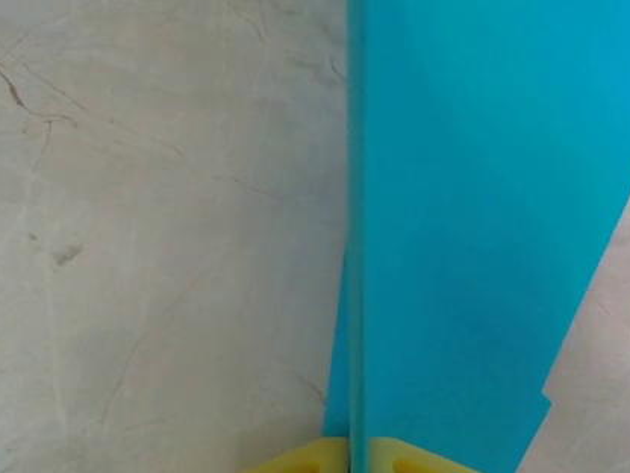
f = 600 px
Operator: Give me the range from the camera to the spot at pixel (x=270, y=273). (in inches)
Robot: 4.1 in
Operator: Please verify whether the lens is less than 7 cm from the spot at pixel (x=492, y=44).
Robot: no
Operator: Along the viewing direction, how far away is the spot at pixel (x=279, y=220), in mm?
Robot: 106 mm
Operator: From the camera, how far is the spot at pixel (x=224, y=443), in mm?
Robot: 97 mm
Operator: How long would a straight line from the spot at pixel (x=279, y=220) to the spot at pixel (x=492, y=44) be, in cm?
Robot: 6.0 cm
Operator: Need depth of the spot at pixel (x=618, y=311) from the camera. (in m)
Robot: 0.118 m
